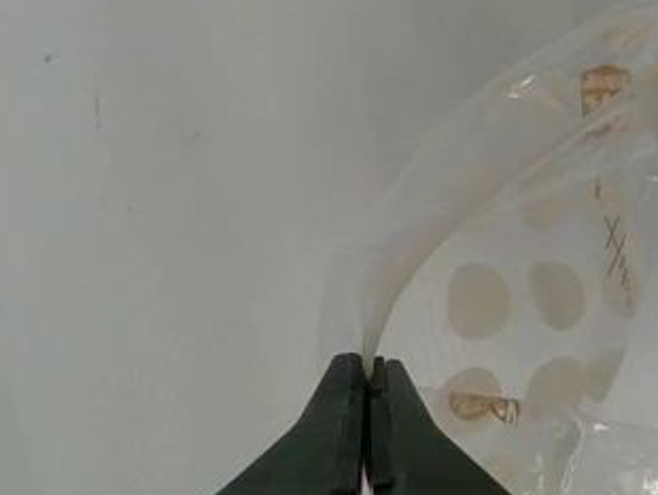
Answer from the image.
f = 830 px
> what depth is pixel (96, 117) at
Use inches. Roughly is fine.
About 14 in
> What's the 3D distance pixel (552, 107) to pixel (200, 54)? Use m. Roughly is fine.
About 0.14 m
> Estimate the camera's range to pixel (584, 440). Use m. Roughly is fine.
About 0.29 m
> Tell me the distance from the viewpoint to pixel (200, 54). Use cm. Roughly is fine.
About 33 cm
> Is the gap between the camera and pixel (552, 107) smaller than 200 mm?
No
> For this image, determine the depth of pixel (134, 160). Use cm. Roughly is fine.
About 35 cm
